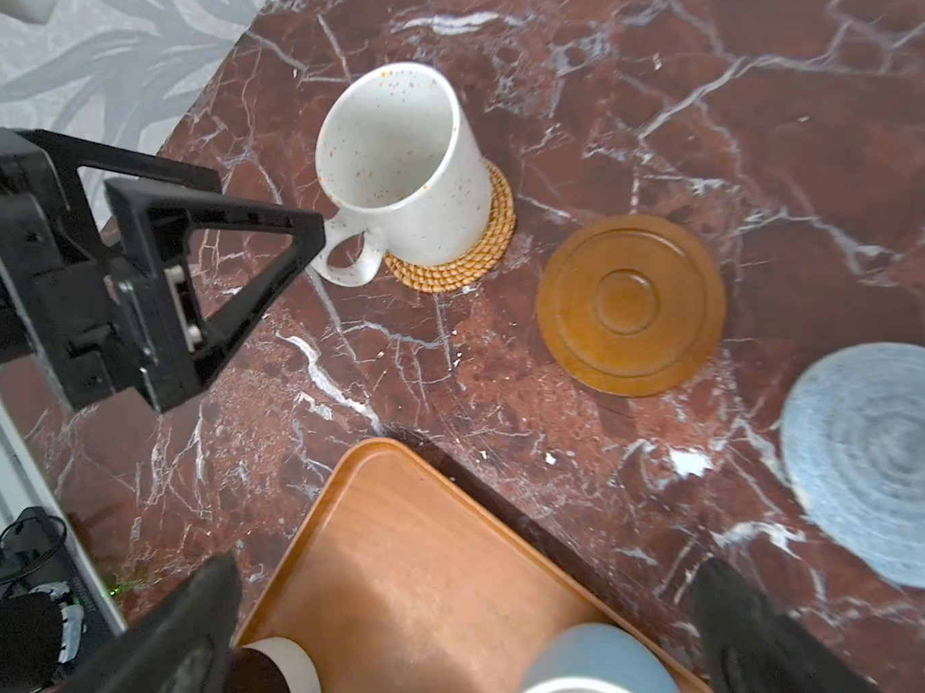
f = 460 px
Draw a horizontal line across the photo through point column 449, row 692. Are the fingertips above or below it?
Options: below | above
above
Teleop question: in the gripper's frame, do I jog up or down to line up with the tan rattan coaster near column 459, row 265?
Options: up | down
down
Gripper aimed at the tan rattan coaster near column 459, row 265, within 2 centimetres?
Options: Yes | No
No
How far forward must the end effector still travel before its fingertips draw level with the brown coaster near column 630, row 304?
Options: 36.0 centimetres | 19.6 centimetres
19.6 centimetres
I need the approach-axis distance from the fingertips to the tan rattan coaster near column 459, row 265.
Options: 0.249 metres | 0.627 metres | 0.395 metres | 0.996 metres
0.249 metres
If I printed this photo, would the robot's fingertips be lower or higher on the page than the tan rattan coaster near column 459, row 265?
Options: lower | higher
lower
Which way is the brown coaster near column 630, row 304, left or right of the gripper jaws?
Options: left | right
right
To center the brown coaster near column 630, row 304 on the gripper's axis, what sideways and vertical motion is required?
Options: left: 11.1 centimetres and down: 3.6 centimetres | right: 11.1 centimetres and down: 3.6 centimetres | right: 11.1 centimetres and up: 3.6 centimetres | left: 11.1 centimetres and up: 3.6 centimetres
right: 11.1 centimetres and down: 3.6 centimetres
